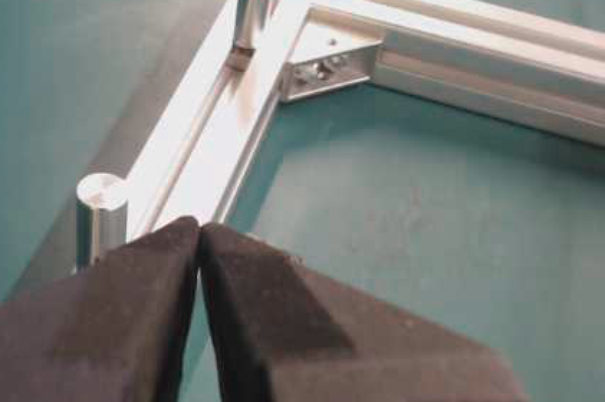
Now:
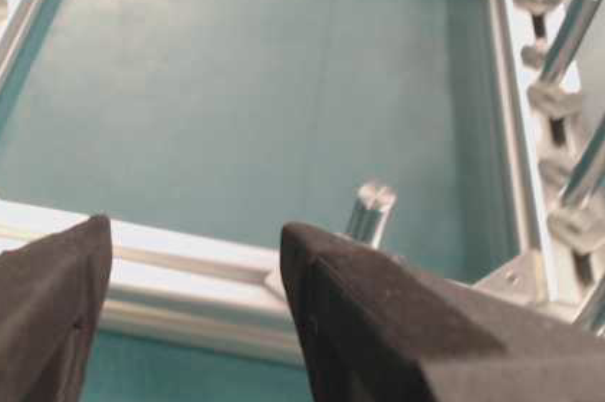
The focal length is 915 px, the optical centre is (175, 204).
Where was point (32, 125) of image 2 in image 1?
out of view
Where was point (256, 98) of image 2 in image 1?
out of view
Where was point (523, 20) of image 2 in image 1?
out of view
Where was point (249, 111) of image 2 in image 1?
out of view
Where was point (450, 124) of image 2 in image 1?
out of view
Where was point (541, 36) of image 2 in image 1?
out of view
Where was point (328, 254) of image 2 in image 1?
on the gripper
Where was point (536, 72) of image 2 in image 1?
out of view
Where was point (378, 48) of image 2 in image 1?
out of view
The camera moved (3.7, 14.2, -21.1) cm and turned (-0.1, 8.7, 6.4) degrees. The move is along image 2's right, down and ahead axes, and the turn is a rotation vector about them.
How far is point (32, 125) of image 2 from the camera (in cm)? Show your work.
Match in image 1: out of view, so can't triangulate
Estimated depth: about 42.6 cm
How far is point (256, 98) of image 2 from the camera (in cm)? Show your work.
Match in image 1: out of view, so can't triangulate
Estimated depth: about 45.5 cm
